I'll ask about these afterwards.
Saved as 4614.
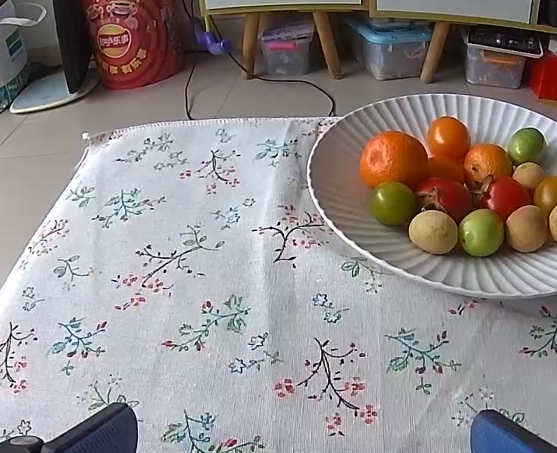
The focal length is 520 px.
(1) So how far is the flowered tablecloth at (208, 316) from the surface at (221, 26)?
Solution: 1093 mm
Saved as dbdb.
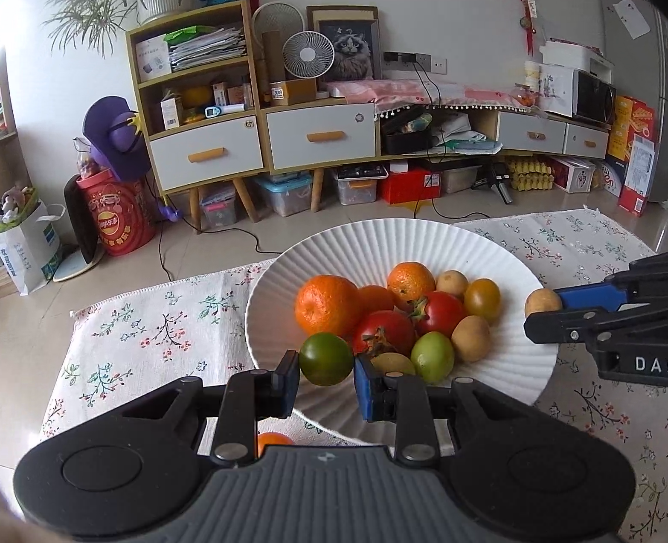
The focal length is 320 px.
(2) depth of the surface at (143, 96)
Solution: 754 mm
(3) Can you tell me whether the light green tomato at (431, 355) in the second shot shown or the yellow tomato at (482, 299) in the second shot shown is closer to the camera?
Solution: the light green tomato
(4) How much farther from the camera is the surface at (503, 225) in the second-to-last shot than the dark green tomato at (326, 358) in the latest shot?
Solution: 140 mm
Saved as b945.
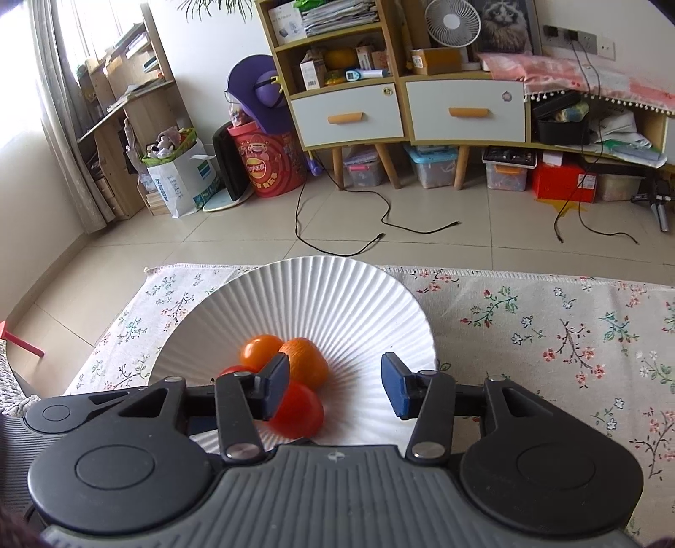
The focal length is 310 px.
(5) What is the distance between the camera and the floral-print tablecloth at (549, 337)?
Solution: 192 mm
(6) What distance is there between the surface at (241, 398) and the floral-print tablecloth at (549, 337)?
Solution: 216 mm
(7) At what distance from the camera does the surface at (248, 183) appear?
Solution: 1317 mm
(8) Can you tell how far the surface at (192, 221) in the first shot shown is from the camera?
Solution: 358 mm
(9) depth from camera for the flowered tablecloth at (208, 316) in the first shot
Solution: 292 mm
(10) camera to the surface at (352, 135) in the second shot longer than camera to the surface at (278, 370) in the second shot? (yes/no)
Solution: yes
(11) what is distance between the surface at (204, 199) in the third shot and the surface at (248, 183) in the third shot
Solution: 274 mm
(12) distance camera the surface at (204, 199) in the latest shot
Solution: 1412 mm
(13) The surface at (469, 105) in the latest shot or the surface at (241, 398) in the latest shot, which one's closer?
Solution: the surface at (241, 398) in the latest shot
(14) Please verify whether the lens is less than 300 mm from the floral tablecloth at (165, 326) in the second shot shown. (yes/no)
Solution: yes
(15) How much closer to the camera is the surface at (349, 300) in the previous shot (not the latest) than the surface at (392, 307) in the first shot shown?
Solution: 97 mm
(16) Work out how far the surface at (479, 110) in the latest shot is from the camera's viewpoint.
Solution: 726 mm
